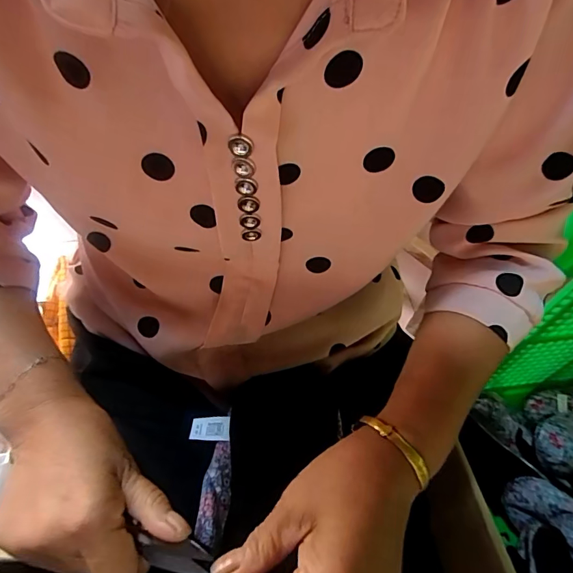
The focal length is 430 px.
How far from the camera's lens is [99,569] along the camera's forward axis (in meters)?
0.237

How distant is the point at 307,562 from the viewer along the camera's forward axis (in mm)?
211

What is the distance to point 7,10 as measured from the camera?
0.179m

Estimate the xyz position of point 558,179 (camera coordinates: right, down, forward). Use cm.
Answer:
(15.9, -6.3, 24.9)

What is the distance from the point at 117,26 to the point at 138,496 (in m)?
0.248

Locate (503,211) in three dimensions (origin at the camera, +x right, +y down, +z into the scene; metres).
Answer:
(0.140, -0.049, 0.275)

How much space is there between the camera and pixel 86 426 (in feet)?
0.890

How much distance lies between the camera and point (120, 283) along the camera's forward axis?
35.2cm

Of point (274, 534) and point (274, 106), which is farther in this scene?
point (274, 534)

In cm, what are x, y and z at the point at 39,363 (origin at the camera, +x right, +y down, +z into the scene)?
(-16.2, 5.0, 28.4)

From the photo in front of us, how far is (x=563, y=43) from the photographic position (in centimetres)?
20.2

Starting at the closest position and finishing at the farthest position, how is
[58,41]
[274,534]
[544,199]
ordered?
[58,41]
[274,534]
[544,199]

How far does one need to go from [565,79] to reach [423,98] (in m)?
0.073

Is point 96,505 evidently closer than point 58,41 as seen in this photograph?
No

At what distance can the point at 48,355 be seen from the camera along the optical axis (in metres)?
0.291

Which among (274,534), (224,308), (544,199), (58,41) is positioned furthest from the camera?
(224,308)

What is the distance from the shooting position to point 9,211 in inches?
12.94

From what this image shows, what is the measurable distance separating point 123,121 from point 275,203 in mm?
89

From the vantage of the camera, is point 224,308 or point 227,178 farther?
point 224,308

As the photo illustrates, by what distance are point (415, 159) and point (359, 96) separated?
0.169 ft

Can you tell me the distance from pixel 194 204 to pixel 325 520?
185 millimetres

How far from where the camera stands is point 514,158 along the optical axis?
0.248 m

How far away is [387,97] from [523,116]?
0.274 ft
